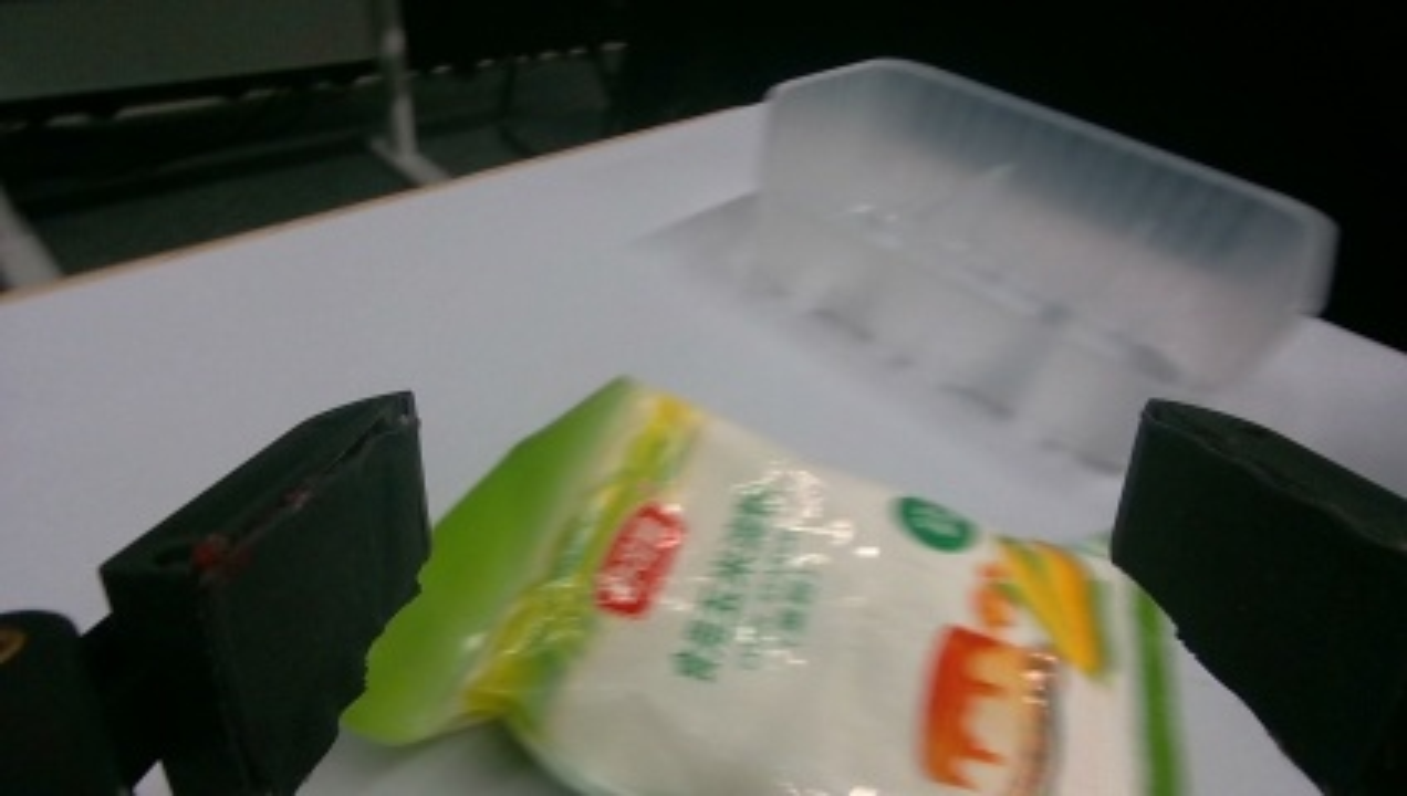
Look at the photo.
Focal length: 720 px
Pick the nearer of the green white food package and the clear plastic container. The green white food package is the nearer one.
